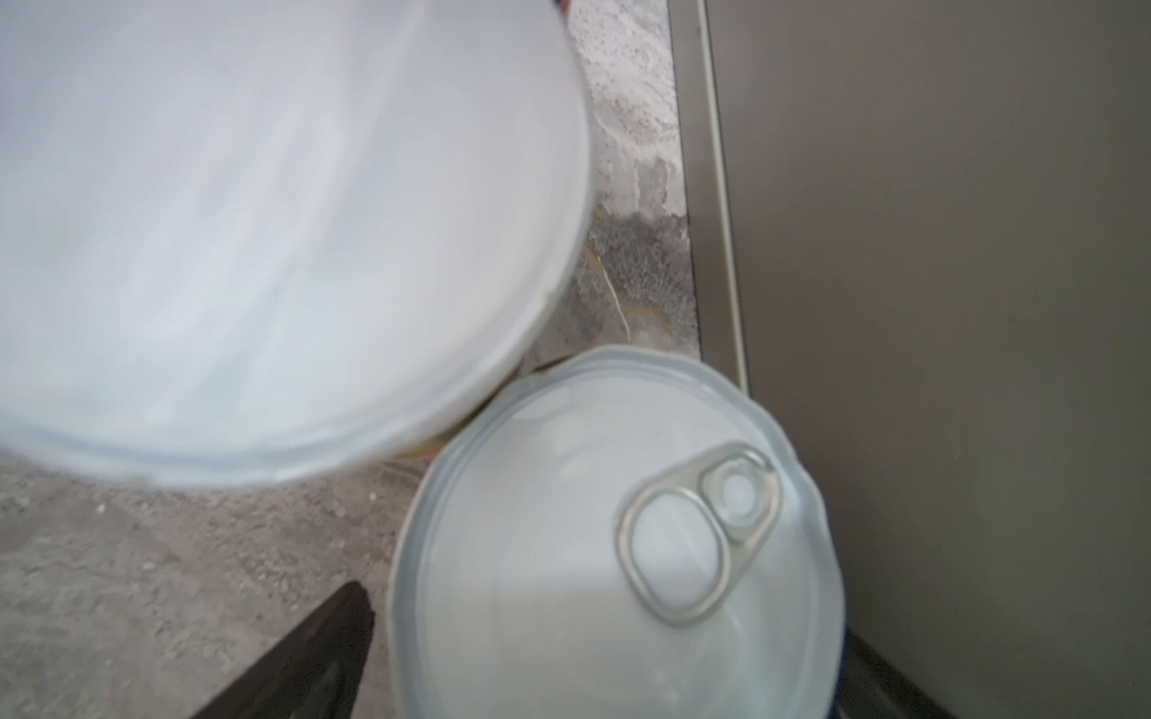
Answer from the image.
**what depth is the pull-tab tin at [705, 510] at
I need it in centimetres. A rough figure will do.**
Roughly 7 centimetres

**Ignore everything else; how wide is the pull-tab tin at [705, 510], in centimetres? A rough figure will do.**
Roughly 3 centimetres

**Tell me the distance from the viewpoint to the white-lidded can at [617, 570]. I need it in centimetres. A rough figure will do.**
Roughly 7 centimetres

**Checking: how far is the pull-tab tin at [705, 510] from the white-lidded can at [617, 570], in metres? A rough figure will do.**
Roughly 0.02 metres

